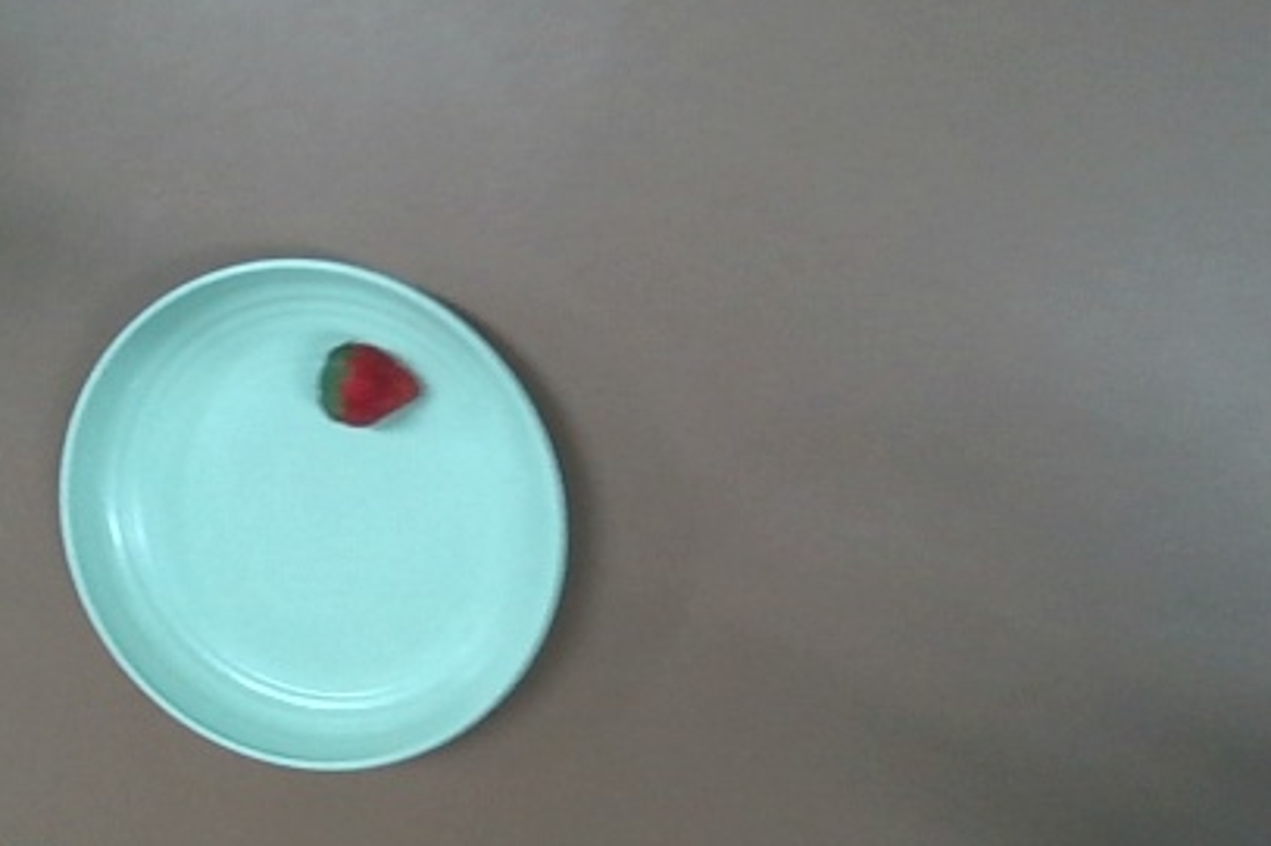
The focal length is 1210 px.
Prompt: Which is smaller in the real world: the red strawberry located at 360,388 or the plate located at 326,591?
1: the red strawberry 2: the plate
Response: 1

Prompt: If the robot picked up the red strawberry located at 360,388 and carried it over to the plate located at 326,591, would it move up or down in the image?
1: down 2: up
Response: 1

